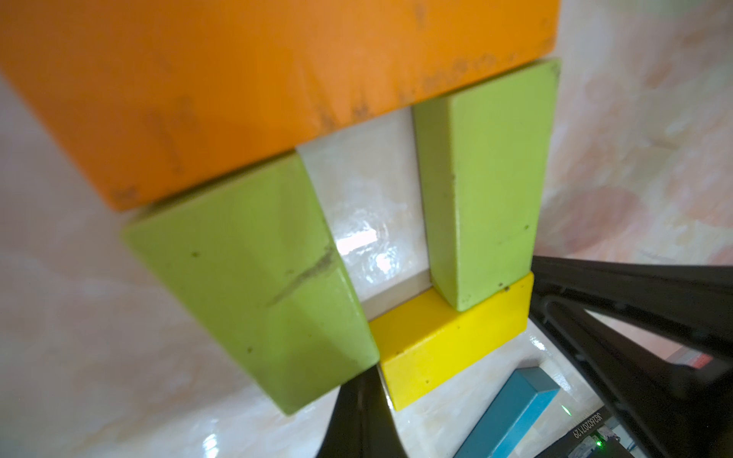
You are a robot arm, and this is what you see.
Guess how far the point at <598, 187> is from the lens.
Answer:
4.2 in
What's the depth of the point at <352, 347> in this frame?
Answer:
2.6 in
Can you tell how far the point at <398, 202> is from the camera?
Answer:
2.8 in
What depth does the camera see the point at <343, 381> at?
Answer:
2.8 in
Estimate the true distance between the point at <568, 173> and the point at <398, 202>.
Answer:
2.8 in
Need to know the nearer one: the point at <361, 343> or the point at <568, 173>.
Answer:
the point at <361, 343>
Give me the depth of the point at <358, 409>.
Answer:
2.7 in
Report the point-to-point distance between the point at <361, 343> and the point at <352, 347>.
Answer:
0.1 in
